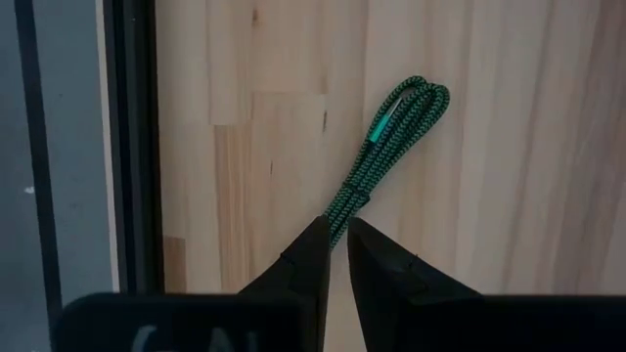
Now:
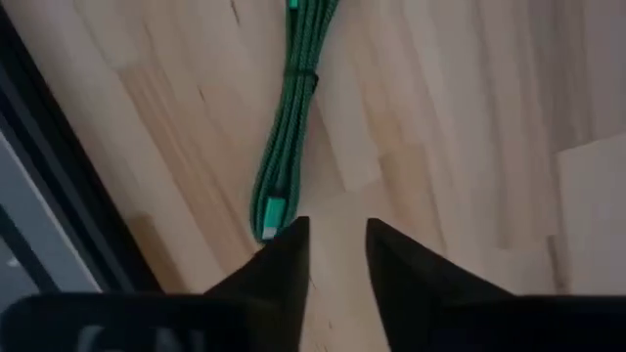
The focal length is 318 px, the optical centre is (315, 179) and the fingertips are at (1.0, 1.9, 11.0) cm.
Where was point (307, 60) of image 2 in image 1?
[366, 184]
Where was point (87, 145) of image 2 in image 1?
[164, 173]
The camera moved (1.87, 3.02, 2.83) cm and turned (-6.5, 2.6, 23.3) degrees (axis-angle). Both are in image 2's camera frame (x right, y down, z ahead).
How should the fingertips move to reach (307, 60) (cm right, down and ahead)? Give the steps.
Match in image 1: (366, 184)
Lens distortion: small
Without the rotation = (366, 184) rotated by (6.5, -2.6, -23.3) degrees = (343, 131)
Parallax in y = 131 - 60 = 71 px
Pixels from centre = 131 - 179 = -48 px
Depth = (focal length × move down - pixels from centre × move ahead) / parallax = (318 × 3.02 - (-48) × 2.83) / 71 = (960.36 - (-135.84)) / 71 = 1096.2 / 71 = 15.4 cm
Right of the camera = (x - centre x) × depth / focal length = (307 - 315) × 15.4 / 318 = -0.4 cm
Down from the camera = (y - centre y) × depth / focal length = (60 - 179) × 15.4 / 318 = -5.8 cm
Offset = (right, down, depth) - fingertips = (-0.4, -5.8, 15.4) - (1.0, 1.9, 11.0) = (-1.4, -7.7, 4.4) cm
Would closing now pinch that exact spot? no
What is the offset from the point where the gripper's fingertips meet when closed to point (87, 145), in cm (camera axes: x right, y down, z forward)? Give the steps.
Match in image 1: (164, 173)
Lens distortion: small
Without the rotation = (164, 173) rotated by (6.5, -2.6, -23.3) degrees = (150, 202)
Parallax in x = 150 - 87 = 63 px
Pixels from centre = 150 - 315 = -165 px
Depth = (focal length × move right - pixels from centre × move ahead) / parallax = (318 × 1.87 - (-165) × 2.83) / 63 = (594.66 - (-466.95)) / 63 = 1061.61 / 63 = 16.9 cm
Right of the camera ≈ -12.3 cm
Down from the camera ≈ -1.8 cm
Offset = (right, down, depth) - fingertips = (-12.3, -1.8, 16.9) - (1.0, 1.9, 11.0) = (-13.3, -3.7, 5.9) cm
Would closing now pinch that exact spot? no
